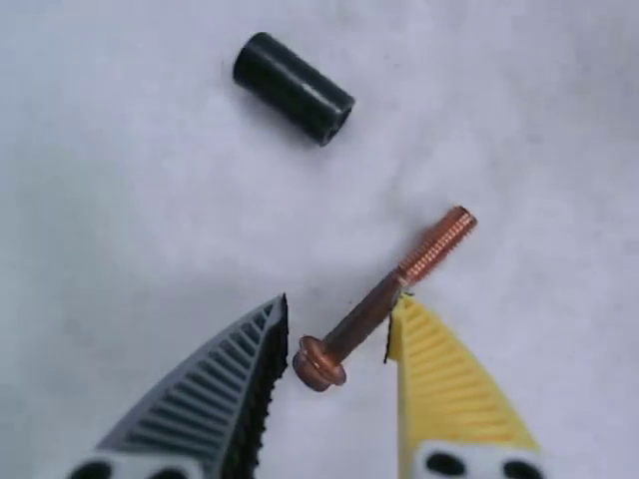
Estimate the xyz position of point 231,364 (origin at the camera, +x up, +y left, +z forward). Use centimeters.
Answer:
(-2.7, 2.0, 9.8)

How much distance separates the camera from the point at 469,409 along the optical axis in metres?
0.089

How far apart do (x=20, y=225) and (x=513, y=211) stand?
17.9cm

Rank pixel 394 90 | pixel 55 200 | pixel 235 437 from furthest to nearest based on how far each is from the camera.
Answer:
pixel 55 200, pixel 394 90, pixel 235 437

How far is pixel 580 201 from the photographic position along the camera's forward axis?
144mm

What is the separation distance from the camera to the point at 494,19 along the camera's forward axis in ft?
0.455

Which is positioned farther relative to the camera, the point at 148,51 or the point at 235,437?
the point at 148,51

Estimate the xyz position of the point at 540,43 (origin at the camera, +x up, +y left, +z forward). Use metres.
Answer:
(0.060, -0.067, 0.138)

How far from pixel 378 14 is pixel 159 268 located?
0.116 metres

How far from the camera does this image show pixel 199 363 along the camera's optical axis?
99mm

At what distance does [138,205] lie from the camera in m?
0.164

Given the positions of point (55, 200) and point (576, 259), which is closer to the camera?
point (576, 259)

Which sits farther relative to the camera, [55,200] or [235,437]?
[55,200]

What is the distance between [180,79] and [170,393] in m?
0.109

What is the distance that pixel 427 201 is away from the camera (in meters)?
0.150

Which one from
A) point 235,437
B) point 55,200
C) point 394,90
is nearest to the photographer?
point 235,437

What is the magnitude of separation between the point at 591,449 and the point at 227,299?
0.138 m

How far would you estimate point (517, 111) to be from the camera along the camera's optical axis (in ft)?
0.467

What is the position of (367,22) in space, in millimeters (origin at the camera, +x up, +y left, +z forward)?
(69, -15, 144)

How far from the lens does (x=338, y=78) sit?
0.148 metres

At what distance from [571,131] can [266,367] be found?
11.7 cm

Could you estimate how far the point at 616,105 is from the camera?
13.8cm

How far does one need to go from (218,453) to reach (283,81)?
0.336 feet
